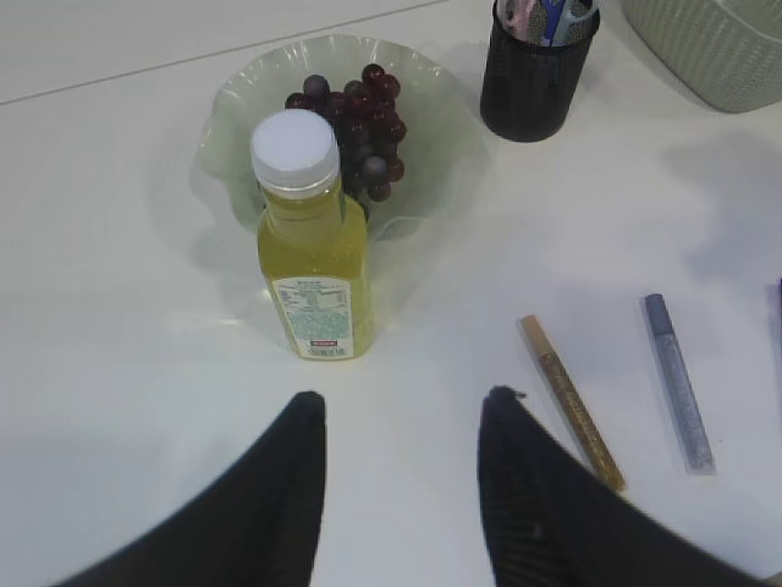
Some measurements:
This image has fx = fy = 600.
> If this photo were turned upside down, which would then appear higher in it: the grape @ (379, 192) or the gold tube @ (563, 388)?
the gold tube
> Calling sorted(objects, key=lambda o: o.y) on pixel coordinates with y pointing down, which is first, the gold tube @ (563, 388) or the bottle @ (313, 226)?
the bottle
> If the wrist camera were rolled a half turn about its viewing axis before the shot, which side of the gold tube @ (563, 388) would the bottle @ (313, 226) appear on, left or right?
right
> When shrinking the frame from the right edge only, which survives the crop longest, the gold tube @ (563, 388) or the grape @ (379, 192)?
the grape
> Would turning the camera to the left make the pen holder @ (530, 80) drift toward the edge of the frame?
yes
